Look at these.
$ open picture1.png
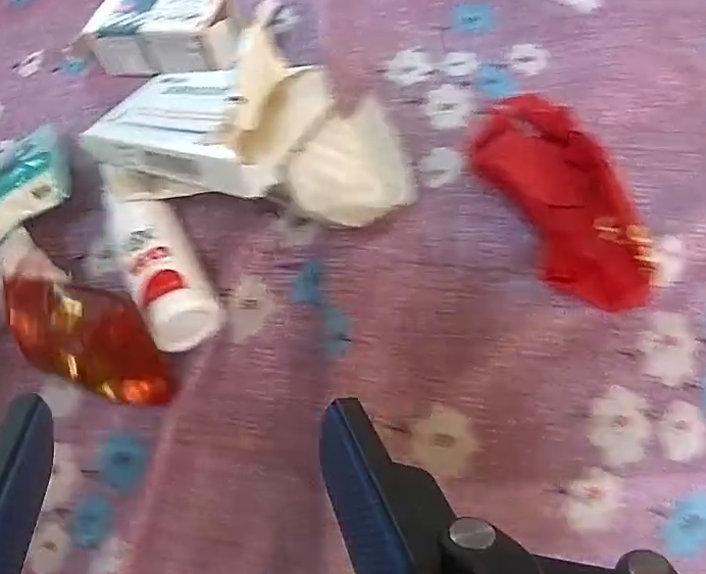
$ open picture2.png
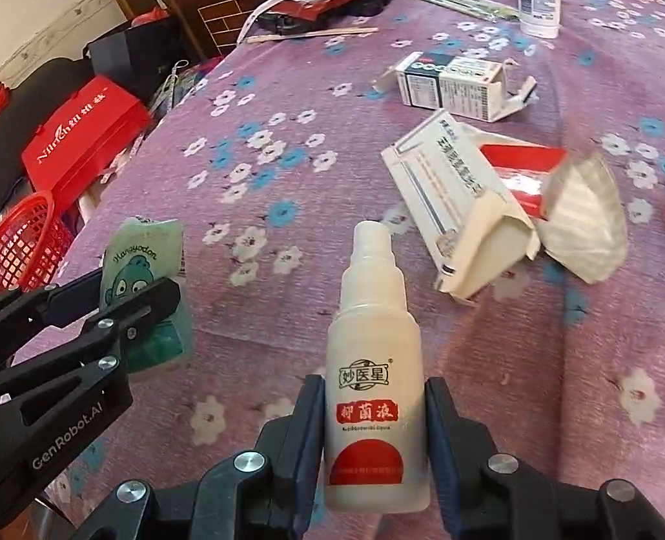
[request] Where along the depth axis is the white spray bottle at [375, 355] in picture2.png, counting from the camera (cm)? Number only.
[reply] 10.9
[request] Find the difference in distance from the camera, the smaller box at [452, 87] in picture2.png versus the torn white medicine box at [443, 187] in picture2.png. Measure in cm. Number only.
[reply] 5.5
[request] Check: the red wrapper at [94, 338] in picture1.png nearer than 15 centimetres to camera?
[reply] No
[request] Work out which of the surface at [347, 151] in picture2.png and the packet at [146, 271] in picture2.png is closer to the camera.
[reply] packet at [146, 271] in picture2.png
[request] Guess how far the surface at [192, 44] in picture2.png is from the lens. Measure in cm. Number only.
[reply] 118.2
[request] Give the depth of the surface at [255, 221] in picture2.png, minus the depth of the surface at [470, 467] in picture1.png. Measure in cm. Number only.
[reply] 6.5
